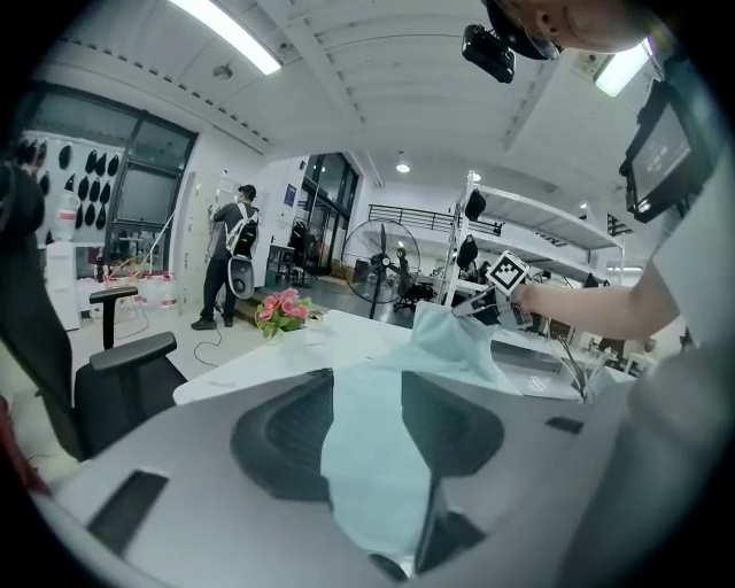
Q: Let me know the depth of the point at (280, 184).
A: 303.1 centimetres.
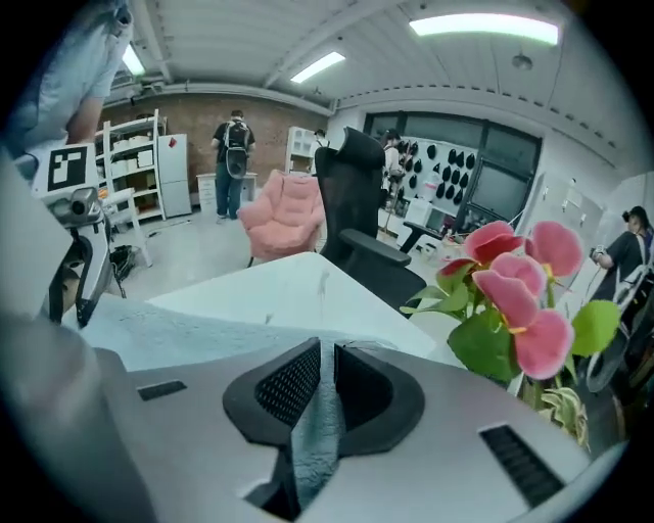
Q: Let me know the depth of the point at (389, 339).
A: 15.4 centimetres.
